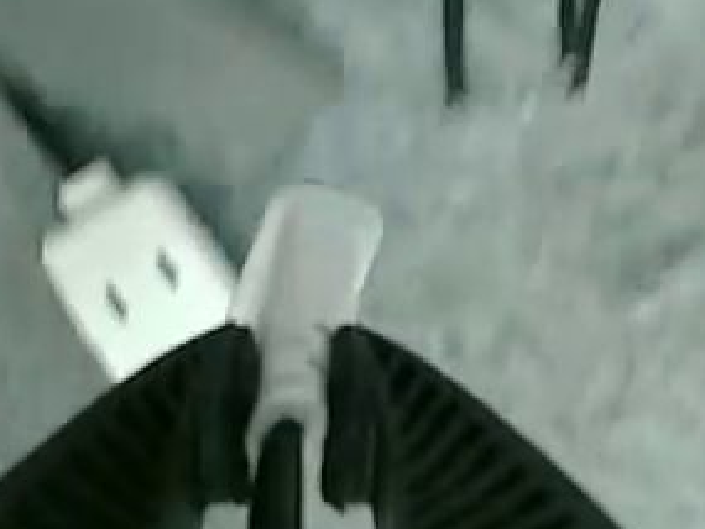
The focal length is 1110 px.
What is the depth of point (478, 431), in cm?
10.8
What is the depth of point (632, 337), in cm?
24.7
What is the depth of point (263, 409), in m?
0.118
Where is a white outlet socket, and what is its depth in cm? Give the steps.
Position in the image: (129, 275)
Endpoints: (58, 298), (200, 218)
Size in pixels = √((200 - 58)² + (298 - 218)²) = 163 px
Real size ≈ 3.2 cm
Depth = focal length × real size / size in pixels = 1110 × 3.2 / 163 = 21.8 cm
